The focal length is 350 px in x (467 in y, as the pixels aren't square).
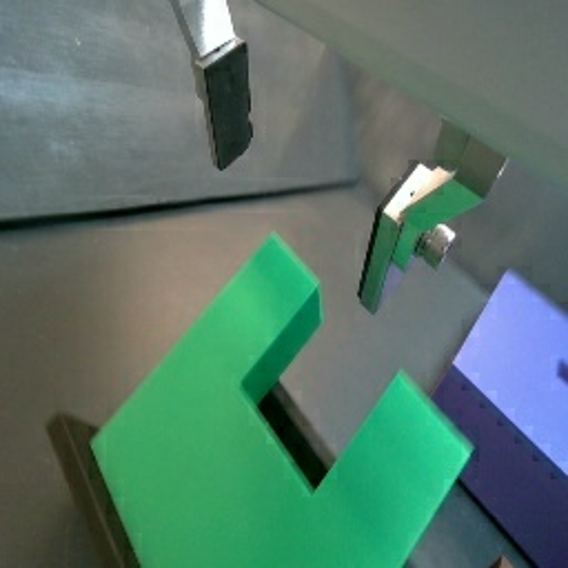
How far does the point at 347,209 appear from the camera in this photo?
1.612ft

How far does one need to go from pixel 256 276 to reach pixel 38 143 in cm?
19.9

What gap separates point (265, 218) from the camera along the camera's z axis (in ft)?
1.25

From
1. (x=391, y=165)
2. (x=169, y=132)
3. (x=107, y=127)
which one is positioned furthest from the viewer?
(x=391, y=165)

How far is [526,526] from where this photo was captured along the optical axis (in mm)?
213

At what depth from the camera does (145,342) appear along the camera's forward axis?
0.22 meters

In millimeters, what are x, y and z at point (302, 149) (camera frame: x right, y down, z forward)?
(34, -137, 471)

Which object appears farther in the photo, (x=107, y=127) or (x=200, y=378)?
(x=107, y=127)

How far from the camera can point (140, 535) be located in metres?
0.12

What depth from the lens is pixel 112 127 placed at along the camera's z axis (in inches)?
11.14

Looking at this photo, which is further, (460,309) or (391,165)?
(391,165)

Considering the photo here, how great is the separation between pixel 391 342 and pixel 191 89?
26.8 cm

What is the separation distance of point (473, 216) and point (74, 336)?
0.49 m

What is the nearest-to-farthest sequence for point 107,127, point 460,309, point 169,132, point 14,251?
point 14,251 → point 107,127 → point 169,132 → point 460,309

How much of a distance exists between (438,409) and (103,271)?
243 millimetres

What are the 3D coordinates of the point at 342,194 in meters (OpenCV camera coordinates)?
(0.099, -0.102, 0.525)

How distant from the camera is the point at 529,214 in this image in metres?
0.44

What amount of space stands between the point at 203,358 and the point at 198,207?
0.731 feet

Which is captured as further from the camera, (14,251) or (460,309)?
(460,309)

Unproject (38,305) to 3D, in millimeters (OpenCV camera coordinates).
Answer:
(-142, 10, 204)

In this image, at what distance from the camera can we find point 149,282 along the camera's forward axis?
251 millimetres

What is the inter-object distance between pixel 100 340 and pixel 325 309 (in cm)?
18.3

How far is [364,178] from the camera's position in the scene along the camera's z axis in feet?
1.87
